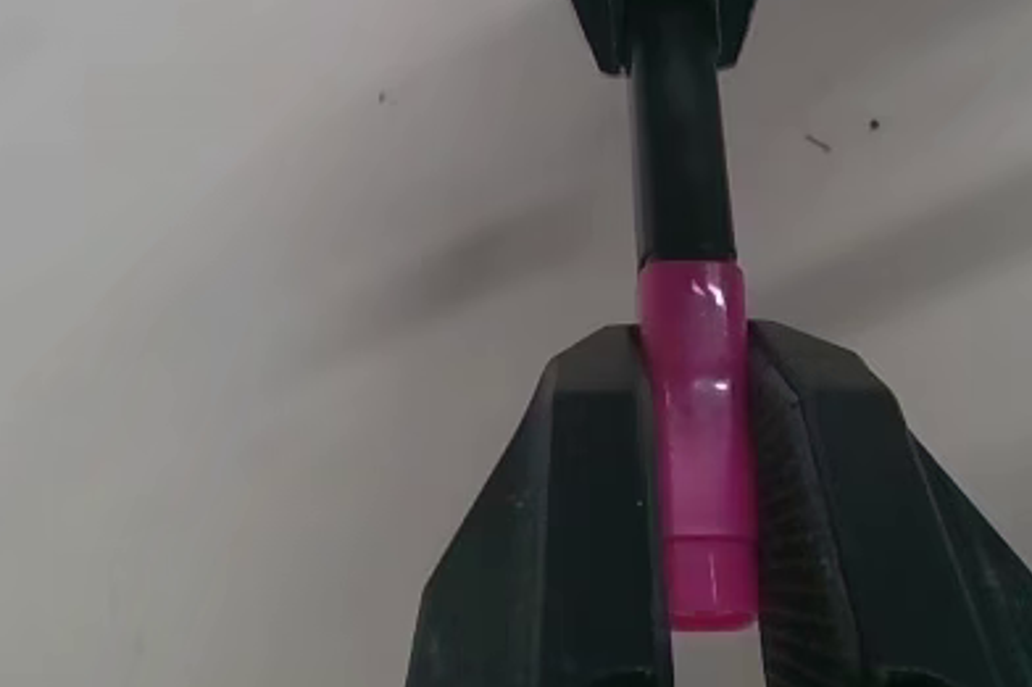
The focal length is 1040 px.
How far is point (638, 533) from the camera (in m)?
0.067
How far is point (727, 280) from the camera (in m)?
0.097
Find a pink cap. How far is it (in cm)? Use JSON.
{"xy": [691, 298], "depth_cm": 9.5}
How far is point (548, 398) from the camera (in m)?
0.080
